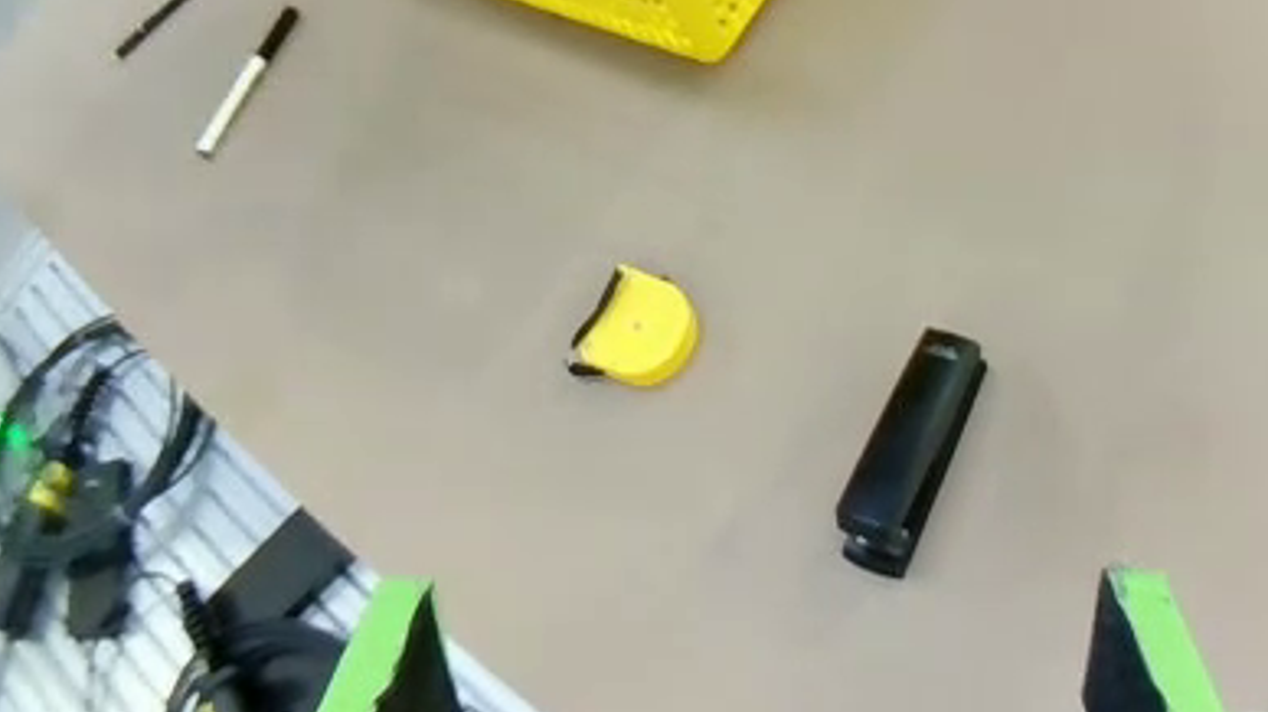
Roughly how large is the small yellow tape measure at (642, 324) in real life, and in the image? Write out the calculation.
True size ≈ 6.1 cm
Endpoints: (615, 380), (666, 277)
Size in pixels = √((666 - 615)² + (380 - 277)²) = 115 px
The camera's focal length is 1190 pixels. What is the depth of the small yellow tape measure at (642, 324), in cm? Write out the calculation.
Distance from the camera = focal length × true size / size in pixels = 1190 × 6.1 / 115 = 63.1 cm
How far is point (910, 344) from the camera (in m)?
0.609
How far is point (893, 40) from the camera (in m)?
0.709
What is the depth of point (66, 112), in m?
0.907
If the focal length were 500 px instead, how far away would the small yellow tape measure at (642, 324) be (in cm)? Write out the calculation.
Distance from the camera = focal length × true size / size in pixels = 500 × 6.1 / 115 = 26.5 cm
